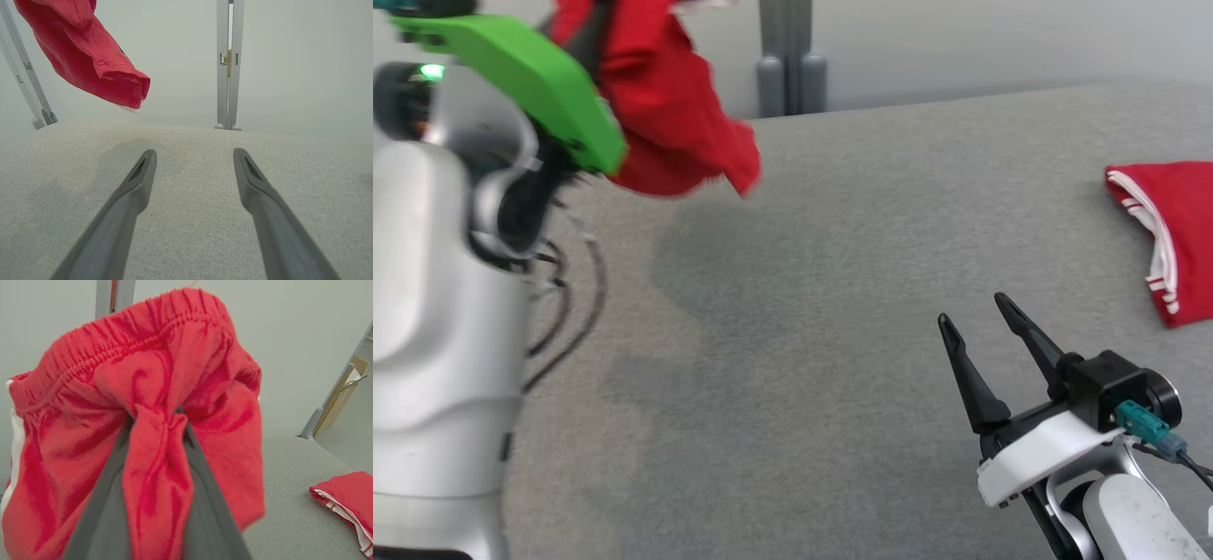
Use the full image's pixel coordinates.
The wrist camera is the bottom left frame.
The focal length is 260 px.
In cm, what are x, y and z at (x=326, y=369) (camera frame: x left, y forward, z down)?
(-54.9, 110.0, -20.2)

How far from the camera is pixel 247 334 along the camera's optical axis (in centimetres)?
77.3

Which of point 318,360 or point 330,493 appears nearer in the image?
point 330,493

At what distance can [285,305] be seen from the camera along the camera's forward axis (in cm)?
77.5

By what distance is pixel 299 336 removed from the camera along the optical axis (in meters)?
0.892

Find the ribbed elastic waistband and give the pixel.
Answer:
[126, 326]

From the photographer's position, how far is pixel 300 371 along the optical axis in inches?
40.25

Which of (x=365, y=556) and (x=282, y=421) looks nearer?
(x=365, y=556)

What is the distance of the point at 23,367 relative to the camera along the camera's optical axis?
0.510m

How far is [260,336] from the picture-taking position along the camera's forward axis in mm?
805

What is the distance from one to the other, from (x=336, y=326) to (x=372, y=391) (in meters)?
1.509

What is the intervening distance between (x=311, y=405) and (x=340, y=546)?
83.3cm

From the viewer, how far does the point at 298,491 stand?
22.68 inches

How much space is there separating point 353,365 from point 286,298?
0.667 m

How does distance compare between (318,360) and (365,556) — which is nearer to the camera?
(365,556)

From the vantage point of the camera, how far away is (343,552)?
0.486 metres

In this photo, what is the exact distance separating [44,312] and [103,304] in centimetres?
12.0

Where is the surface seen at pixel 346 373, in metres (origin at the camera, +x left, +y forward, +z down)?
(-0.713, 1.254, -0.209)
